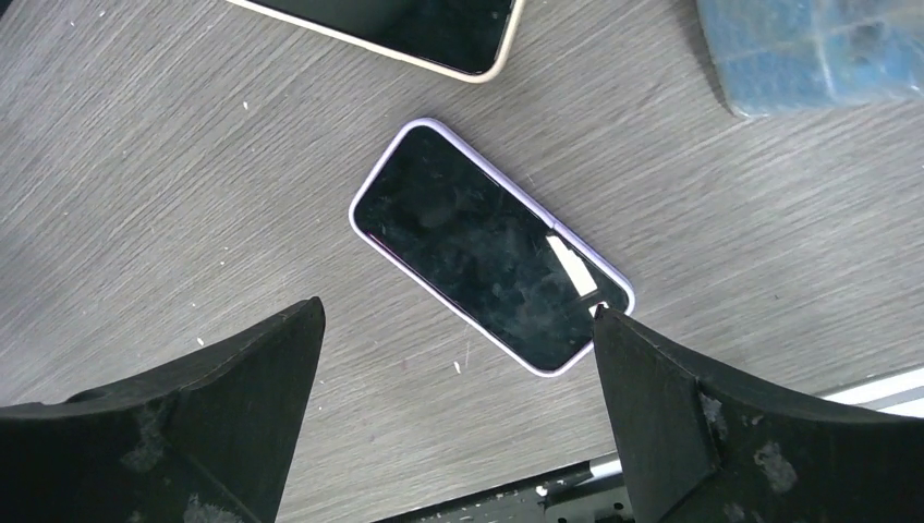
Q1. Determine the left-right offset of the cream-cased phone @ <403, 22> from the fingertips. A rough figure will do.
A1. Left: 1 inch

Q2. Where along the depth axis is the cream-cased phone @ <403, 22>, counting from the camera? A rough figure will do.
A2. 9 inches

